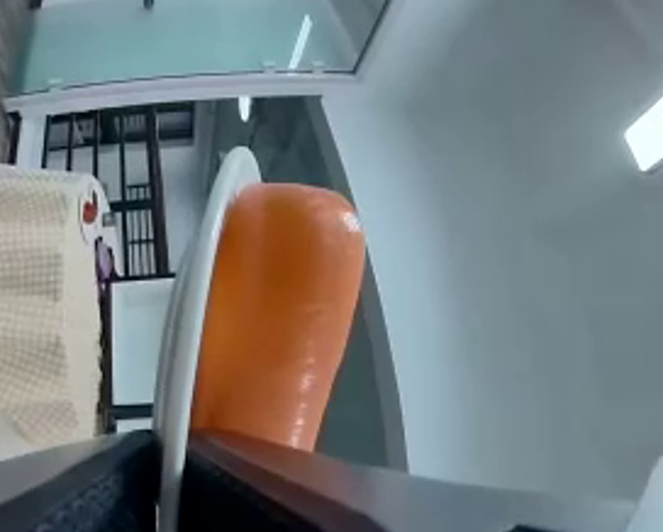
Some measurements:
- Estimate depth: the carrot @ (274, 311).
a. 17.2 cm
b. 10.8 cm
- b
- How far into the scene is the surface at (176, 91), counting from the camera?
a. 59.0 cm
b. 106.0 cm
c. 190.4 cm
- c
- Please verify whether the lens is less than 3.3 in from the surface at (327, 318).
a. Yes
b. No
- b
